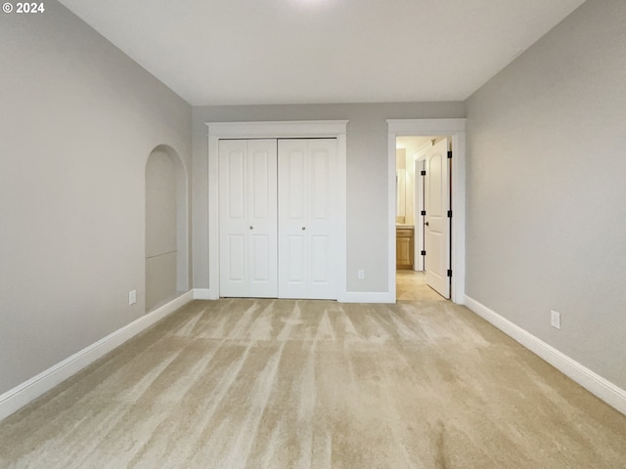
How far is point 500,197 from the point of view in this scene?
2.85m

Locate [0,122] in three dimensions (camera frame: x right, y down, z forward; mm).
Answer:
(-1674, -600, 1567)

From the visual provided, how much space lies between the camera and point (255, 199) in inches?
150

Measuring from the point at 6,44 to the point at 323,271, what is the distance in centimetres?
322

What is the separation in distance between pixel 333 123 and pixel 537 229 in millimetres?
2414

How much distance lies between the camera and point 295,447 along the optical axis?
54.1 inches

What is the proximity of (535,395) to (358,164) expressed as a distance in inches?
109

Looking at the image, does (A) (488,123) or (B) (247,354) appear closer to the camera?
(B) (247,354)

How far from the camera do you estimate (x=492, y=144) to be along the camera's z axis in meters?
2.99

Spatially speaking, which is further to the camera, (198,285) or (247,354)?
(198,285)

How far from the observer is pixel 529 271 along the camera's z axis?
8.01 ft

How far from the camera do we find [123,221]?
2.56 meters

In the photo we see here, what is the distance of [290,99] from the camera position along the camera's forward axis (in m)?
3.52

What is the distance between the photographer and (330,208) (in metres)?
3.73

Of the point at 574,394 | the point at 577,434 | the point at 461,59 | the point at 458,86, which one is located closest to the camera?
the point at 577,434

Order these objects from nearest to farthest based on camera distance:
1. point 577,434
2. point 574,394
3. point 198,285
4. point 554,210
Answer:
point 577,434, point 574,394, point 554,210, point 198,285

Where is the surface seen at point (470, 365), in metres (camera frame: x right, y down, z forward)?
(1.16, 0.96, 2.14)

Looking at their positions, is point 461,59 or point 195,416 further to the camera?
point 461,59

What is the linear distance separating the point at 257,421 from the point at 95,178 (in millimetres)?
2086

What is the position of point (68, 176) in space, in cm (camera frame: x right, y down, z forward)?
(-167, -40, 200)

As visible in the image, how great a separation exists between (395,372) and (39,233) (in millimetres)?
2472

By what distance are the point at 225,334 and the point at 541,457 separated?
7.58 ft

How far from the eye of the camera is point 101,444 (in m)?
1.39
